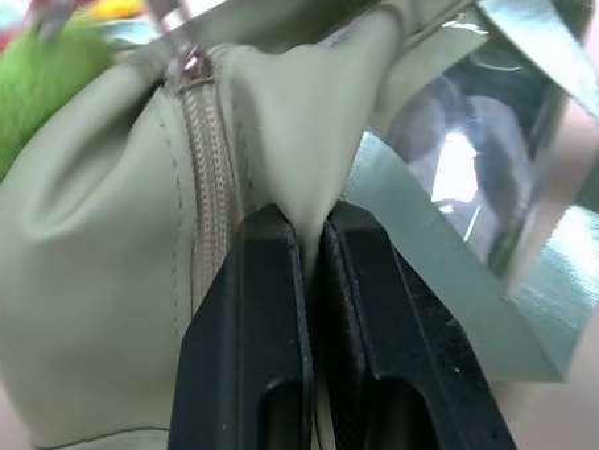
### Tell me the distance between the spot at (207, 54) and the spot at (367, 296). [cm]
~6 centimetres

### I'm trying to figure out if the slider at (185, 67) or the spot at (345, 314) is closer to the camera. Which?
the spot at (345, 314)

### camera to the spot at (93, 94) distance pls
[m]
~0.10 metres

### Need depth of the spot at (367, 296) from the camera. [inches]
~3 inches

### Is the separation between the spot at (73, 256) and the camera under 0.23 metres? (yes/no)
yes

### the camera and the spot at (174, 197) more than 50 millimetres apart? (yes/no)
yes

